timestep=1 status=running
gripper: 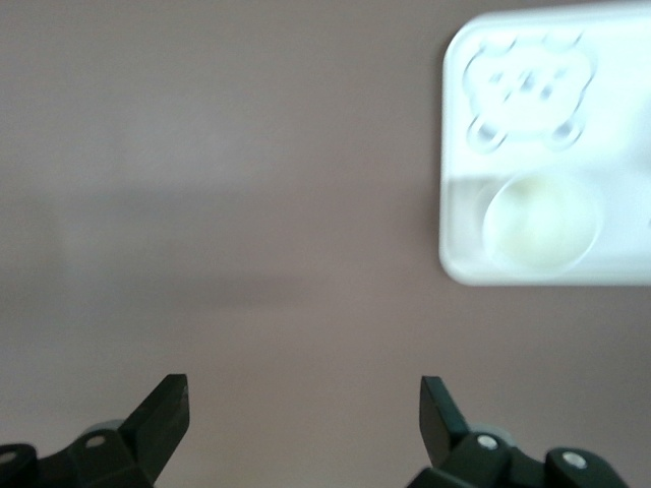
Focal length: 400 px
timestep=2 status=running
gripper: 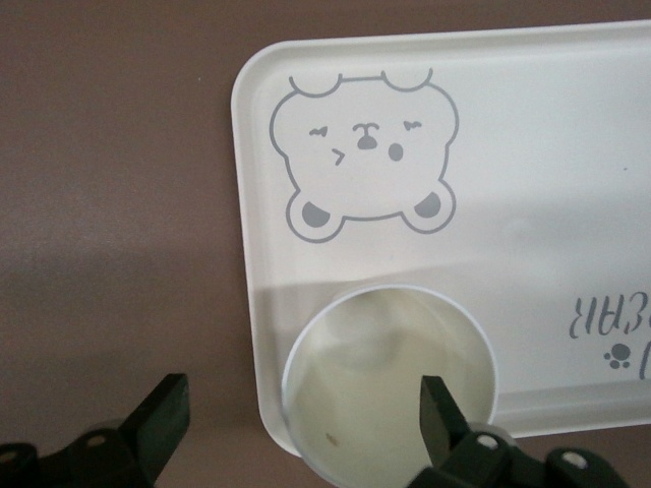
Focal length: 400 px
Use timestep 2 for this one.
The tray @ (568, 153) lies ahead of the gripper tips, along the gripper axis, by 6.7 cm.
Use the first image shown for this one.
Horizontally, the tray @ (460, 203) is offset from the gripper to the right.
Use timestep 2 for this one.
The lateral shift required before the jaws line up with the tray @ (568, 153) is 14.6 cm to the right.
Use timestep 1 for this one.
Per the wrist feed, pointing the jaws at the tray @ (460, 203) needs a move up.
